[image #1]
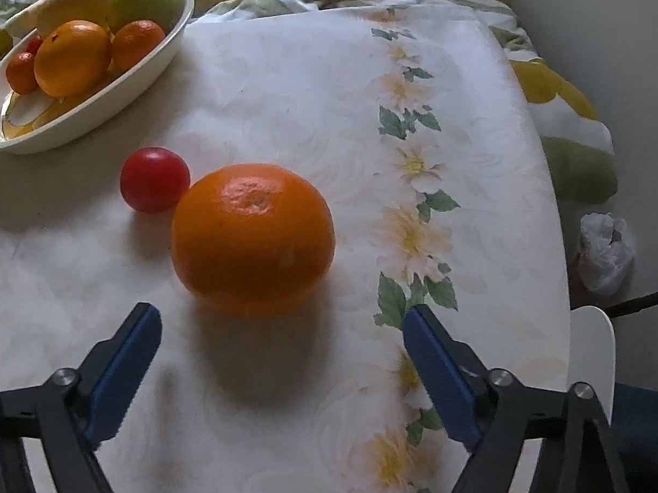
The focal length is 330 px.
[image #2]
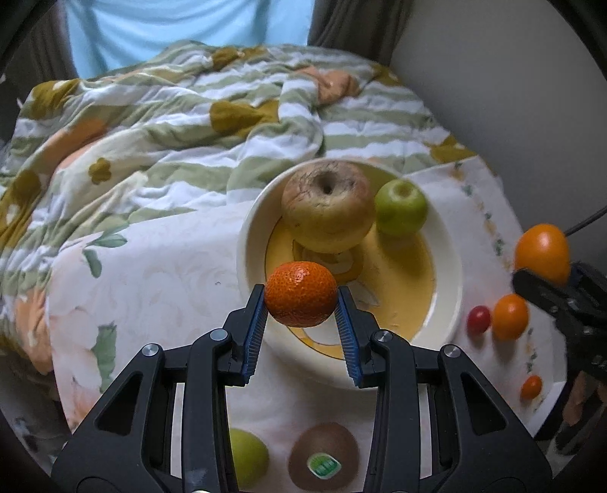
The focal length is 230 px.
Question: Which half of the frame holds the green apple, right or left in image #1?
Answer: Left.

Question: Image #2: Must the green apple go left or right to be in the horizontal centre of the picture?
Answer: Left.

